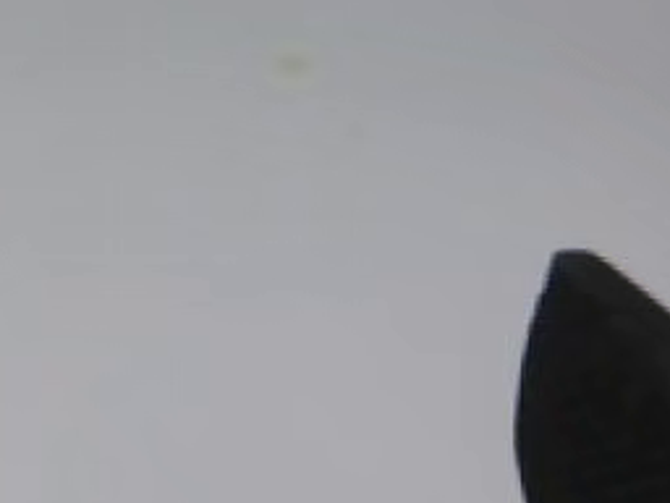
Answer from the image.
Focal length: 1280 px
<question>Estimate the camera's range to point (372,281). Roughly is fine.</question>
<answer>approx. 0.36m</answer>
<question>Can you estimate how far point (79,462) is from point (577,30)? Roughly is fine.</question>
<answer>approx. 0.21m</answer>
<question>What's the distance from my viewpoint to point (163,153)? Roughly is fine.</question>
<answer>approx. 0.37m</answer>
